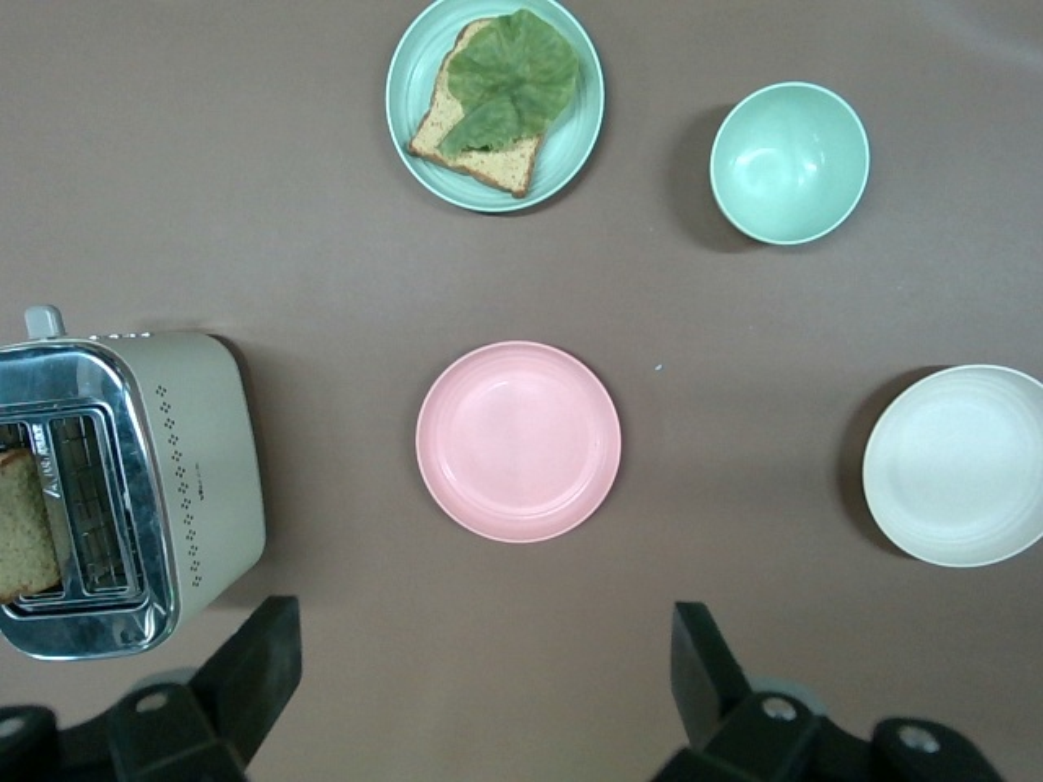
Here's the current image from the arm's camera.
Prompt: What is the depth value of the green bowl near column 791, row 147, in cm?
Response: 56.7 cm

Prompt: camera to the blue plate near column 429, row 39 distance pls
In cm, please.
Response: 57.8 cm

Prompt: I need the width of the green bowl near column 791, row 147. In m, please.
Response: 0.132 m

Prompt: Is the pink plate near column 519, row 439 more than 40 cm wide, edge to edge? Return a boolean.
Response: False

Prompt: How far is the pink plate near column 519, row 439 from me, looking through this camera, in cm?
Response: 63.3 cm

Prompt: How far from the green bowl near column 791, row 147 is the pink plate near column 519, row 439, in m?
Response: 0.370 m

